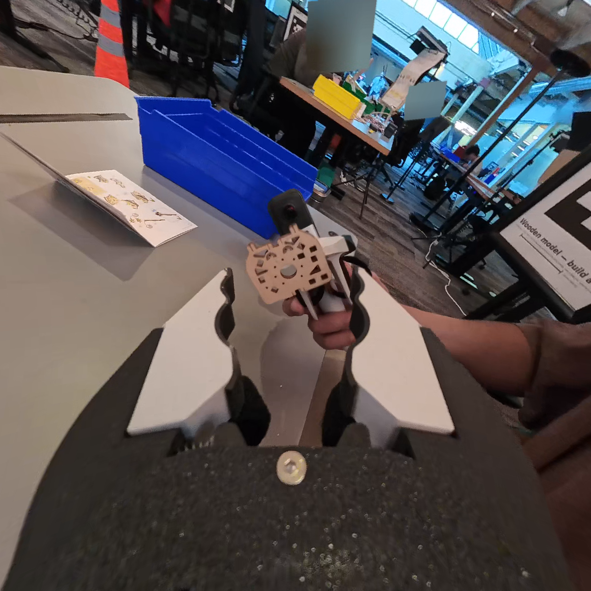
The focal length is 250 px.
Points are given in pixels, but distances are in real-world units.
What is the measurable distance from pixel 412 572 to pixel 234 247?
41.7cm

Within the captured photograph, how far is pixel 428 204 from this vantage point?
4792 millimetres

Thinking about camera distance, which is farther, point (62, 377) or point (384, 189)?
point (384, 189)

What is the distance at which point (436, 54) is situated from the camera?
1.877 m

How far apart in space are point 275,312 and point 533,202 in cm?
52.5

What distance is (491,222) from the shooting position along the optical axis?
2.997m

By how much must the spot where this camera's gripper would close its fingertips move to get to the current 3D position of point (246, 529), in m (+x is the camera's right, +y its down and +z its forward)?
(-0.008, 0.054, -0.111)

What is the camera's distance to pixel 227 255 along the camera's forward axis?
1.297 ft

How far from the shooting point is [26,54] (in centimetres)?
176.9

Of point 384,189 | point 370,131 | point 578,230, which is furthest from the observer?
point 384,189

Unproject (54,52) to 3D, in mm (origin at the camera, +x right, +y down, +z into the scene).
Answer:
(-1920, -1940, 1979)

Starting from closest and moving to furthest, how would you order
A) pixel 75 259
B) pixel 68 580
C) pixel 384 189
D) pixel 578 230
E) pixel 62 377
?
pixel 68 580
pixel 62 377
pixel 75 259
pixel 578 230
pixel 384 189

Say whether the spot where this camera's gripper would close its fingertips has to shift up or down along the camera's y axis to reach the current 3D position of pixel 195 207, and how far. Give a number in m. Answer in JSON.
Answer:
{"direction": "up", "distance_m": 0.142}

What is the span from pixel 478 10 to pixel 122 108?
7681 millimetres

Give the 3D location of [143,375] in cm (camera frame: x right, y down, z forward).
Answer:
(-4.5, 2.3, 7.3)

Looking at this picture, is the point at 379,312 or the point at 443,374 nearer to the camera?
the point at 443,374

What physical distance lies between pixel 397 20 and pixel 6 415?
737.7 cm

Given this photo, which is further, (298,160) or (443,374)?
(298,160)

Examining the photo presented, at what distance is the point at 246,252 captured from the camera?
16.43 inches

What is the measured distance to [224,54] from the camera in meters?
2.865

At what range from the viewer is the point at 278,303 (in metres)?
0.377

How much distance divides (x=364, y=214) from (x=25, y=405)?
302.4 centimetres

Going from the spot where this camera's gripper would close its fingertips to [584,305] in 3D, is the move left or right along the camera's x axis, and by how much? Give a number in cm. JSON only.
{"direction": "right", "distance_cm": 44.7}

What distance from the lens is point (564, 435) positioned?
0.230 meters

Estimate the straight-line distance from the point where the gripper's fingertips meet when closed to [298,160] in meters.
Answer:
0.495

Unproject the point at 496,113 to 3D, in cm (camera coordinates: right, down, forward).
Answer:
(399.7, -361.2, 491.9)

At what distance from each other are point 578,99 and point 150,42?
666.4cm
